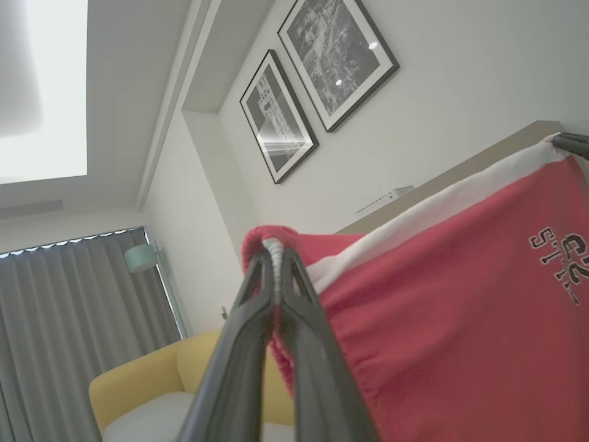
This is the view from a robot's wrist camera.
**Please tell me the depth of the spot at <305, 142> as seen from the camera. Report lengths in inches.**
60.8 inches

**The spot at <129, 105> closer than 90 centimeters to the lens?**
no

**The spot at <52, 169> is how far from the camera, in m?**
2.341 meters

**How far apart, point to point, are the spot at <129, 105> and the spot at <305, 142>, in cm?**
140.2 centimeters

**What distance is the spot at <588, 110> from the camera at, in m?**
0.818 meters

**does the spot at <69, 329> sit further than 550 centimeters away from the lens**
no

